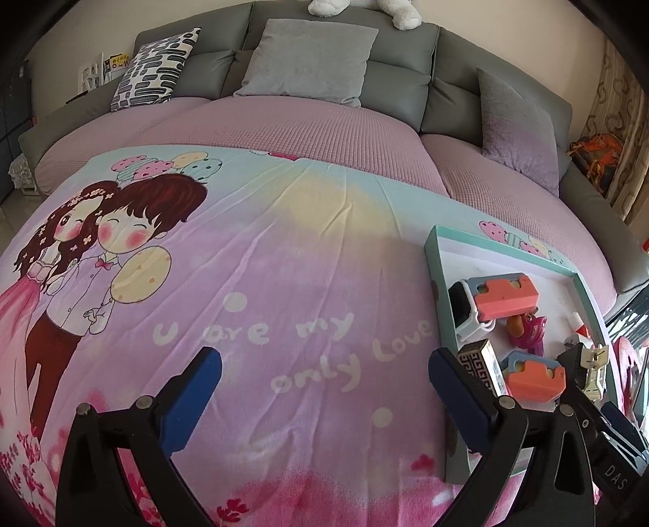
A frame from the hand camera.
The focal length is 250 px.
Q: What is the depth value of the spot at pixel (189,396)? Round it.
A: approximately 8 centimetres
Q: Which is nearer to the camera, would you say: the spot at pixel (296,275) or the spot at pixel (195,407)?
A: the spot at pixel (195,407)
Q: Which one's further back, the spot at pixel (201,294) or the spot at pixel (367,262)?
A: the spot at pixel (367,262)
Q: How far does the spot at pixel (193,323) lie from the point of view of this shot? Round it.
A: approximately 17 centimetres
Q: What's the camera's distance to the spot at pixel (234,263)? Round it.
A: approximately 20 centimetres
